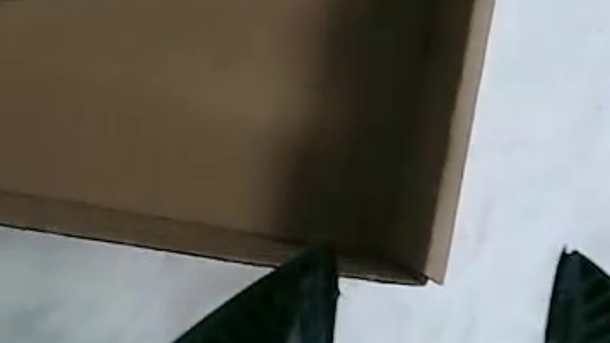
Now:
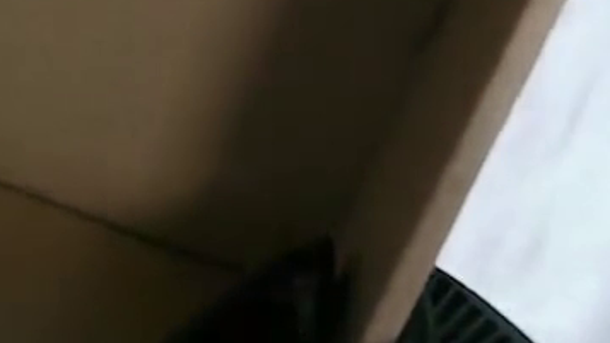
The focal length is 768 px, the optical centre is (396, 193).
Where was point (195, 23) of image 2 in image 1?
[189, 221]
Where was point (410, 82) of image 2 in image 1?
[341, 241]
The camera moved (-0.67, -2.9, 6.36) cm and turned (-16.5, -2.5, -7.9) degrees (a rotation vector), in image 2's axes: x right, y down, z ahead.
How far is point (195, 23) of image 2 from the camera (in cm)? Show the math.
Same point in image 1: (189, 221)
Lens distortion: small
Corrected for the turn = (189, 221) rotated by (16.5, 2.5, 7.9) degrees = (231, -30)
Parallax in y = -30 - 23 = -53 px
Pixels from centre = -30 - 193 = -223 px
Depth = (focal length × move down - pixels from centre × move ahead) / parallax = (768 × (-2.9) - (-223) × 6.36) / (-53) = (-2227.2 - (-1418.28)) / (-53) = -808.92 / (-53) = 15.3 cm
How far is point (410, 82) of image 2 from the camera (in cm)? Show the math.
Same point in image 1: (341, 241)
Lens distortion: small
Corrected for the turn = (341, 241) rotated by (16.5, 2.5, 7.9) degrees = (383, 12)
Parallax in y = 12 - 82 = -70 px
Pixels from centre = 12 - 193 = -181 px
Depth = (focal length × move down - pixels from centre × move ahead) / parallax = (768 × (-2.9) - (-181) × 6.36) / (-70) = (-2227.2 - (-1151.16)) / (-70) = -1076.04 / (-70) = 15.4 cm
